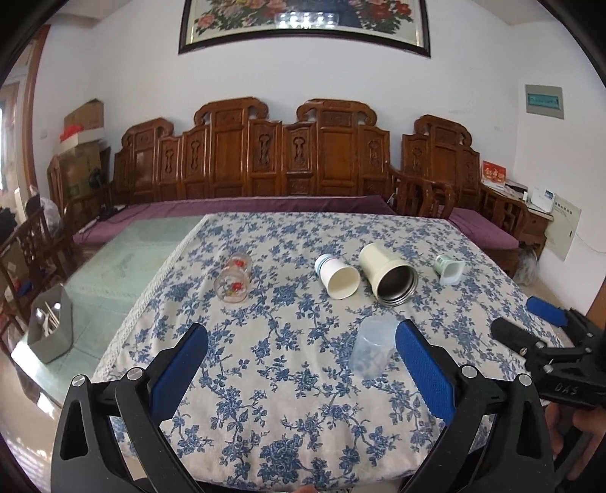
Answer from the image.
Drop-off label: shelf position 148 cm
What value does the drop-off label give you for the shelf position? The label gives a shelf position of 148 cm.
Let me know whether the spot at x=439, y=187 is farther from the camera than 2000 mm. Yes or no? No.
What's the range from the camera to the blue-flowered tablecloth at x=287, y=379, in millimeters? 295
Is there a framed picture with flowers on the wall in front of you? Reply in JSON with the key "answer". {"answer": "yes"}
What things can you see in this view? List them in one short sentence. I can see several cups and cup-like containers on a flowered tablecloth, a carved wooden bench and chair with purple cushions, a framed picture, cardboard boxes, a grey bin and black grippers with blue pads.
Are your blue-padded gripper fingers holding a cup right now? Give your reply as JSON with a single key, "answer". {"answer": "no"}
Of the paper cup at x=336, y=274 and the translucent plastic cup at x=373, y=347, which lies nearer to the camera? translucent plastic cup
